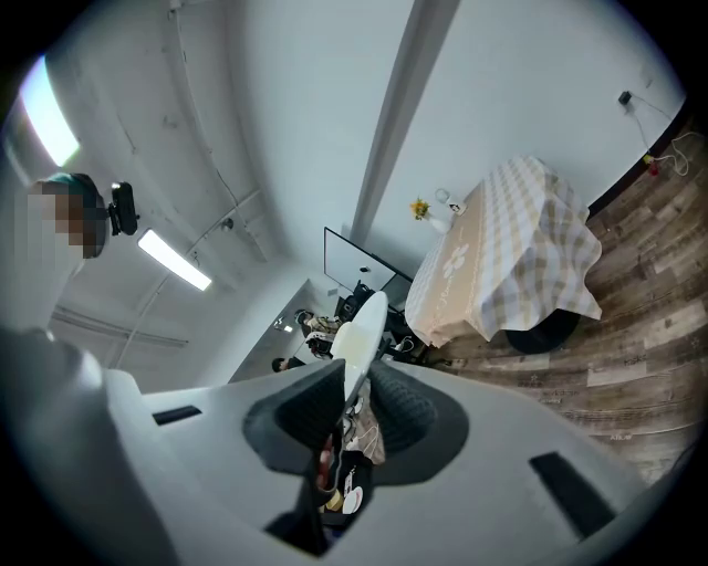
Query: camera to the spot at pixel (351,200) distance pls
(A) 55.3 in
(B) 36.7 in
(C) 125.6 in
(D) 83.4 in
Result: A
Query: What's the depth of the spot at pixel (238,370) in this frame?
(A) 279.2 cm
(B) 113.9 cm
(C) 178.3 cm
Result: A
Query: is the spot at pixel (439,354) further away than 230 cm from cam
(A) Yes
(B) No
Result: B
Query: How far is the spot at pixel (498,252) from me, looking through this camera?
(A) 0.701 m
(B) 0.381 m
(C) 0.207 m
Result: B
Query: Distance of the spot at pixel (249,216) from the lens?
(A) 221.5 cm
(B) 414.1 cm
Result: A
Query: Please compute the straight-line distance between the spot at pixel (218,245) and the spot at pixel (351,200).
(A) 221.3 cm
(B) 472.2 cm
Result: A
